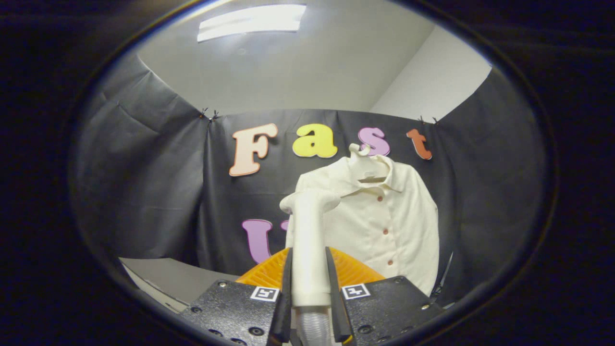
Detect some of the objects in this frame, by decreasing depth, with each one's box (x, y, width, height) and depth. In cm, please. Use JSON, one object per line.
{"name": "orange letter", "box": [406, 129, 26, 31], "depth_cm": 91.7}
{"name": "purple letter", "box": [358, 127, 32, 29], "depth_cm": 89.0}
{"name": "yellow letter", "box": [293, 124, 44, 34], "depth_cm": 82.1}
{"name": "orange letter", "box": [229, 123, 49, 53], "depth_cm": 74.7}
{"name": "purple letter", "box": [242, 219, 30, 44], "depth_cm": 65.8}
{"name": "white clothes hanger", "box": [349, 143, 41, 38], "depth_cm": 44.2}
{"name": "white button-up shirt", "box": [295, 155, 144, 141], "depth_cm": 35.0}

